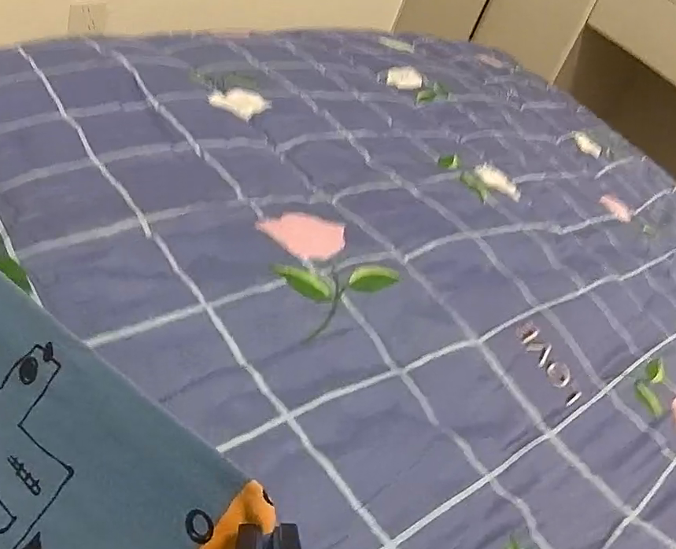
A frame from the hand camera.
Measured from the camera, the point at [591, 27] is 1320 mm away.
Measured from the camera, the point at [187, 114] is 394 mm away.
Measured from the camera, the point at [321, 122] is 454 mm away.
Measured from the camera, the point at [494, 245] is 402 mm away.
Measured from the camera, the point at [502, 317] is 342 mm away.
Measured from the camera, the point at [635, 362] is 374 mm away.
